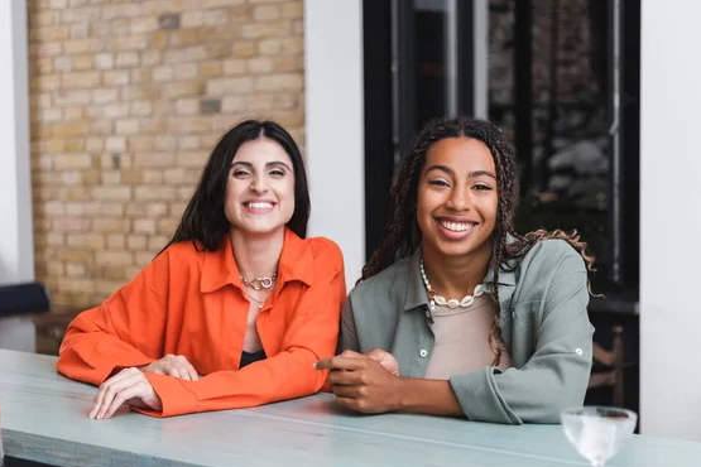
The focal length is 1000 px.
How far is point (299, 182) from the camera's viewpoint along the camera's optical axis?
252cm

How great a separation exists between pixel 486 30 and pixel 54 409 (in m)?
3.43

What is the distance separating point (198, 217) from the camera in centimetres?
248

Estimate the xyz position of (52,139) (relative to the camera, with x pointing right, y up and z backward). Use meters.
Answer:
(-1.82, 0.57, -6.11)

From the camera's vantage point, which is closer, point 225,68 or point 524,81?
point 225,68

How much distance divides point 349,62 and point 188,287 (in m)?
2.38

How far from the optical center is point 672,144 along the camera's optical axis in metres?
3.45

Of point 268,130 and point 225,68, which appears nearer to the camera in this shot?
point 268,130

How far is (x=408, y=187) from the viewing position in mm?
2368

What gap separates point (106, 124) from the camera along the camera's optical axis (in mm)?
5842

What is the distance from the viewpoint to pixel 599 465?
1.45 metres

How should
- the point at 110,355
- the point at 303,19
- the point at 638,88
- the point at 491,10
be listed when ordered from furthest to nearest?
1. the point at 491,10
2. the point at 303,19
3. the point at 638,88
4. the point at 110,355

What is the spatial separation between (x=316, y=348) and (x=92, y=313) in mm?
608

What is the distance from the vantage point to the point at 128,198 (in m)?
5.80

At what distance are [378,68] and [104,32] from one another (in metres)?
1.96

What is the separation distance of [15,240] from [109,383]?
3856 millimetres

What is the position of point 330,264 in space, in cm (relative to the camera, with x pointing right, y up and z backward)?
(-5, -8, -250)

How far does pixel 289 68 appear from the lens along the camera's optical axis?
5055 millimetres

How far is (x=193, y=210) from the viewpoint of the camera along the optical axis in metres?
2.49

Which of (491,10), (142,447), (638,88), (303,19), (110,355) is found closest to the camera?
(142,447)

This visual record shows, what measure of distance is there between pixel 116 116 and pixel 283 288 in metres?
3.67

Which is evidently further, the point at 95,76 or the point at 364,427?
the point at 95,76

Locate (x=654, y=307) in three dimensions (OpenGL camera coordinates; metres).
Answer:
(1.08, -0.26, -3.55)
